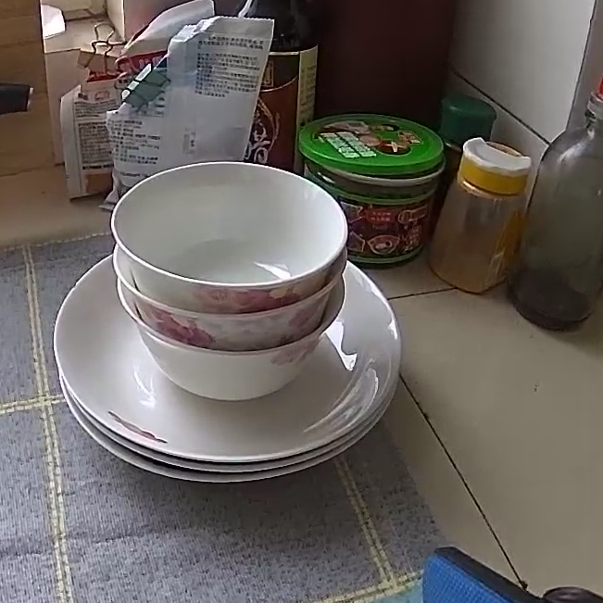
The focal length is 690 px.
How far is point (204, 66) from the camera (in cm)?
45.5
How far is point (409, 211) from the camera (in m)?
0.447
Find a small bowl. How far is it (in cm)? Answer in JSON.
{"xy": [270, 328], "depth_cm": 30.1}
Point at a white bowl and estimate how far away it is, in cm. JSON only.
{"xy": [208, 236], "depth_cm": 35.7}
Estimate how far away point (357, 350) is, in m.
0.366
